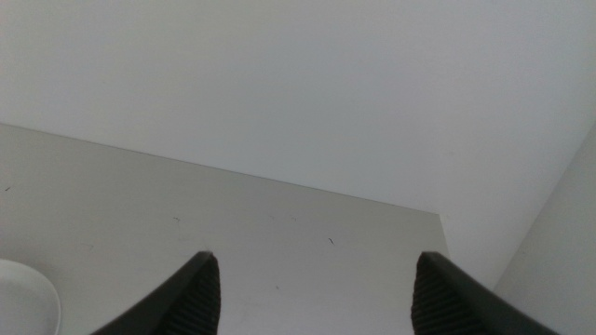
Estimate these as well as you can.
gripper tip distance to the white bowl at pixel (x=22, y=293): 41.8cm
